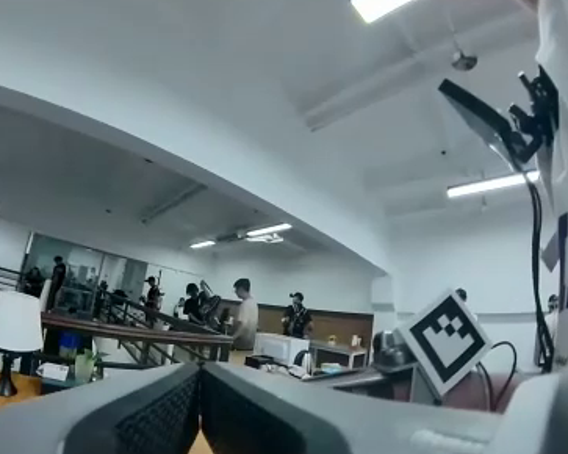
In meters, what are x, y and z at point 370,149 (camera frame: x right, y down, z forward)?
(1.281, -1.118, 3.540)

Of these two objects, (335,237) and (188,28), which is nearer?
(188,28)

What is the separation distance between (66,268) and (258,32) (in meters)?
6.017

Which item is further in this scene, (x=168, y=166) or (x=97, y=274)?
(x=97, y=274)

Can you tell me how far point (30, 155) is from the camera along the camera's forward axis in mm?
2811

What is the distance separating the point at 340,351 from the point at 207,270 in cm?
375.3

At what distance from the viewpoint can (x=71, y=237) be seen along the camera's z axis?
12.846 ft

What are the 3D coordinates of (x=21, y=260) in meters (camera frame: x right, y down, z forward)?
(-5.692, 0.651, 3.080)

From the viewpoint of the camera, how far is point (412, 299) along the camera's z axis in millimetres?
4346

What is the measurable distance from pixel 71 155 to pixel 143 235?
275.9 cm

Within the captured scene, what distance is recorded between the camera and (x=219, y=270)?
20.483ft

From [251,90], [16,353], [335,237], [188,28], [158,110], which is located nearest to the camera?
[16,353]

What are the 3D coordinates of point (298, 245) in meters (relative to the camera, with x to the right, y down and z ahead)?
(0.326, 0.407, 5.549)

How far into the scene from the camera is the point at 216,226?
5.954m

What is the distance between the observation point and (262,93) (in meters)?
2.460

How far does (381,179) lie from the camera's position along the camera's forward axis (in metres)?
4.161

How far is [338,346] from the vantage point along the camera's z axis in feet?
14.317

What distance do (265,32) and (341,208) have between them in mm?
2259

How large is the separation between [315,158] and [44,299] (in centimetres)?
588.6

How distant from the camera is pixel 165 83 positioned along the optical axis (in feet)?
5.064

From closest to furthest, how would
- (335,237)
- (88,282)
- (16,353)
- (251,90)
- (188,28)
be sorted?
1. (16,353)
2. (188,28)
3. (251,90)
4. (335,237)
5. (88,282)

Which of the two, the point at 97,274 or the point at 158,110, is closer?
the point at 158,110

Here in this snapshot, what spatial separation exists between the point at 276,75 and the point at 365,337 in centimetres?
466.2
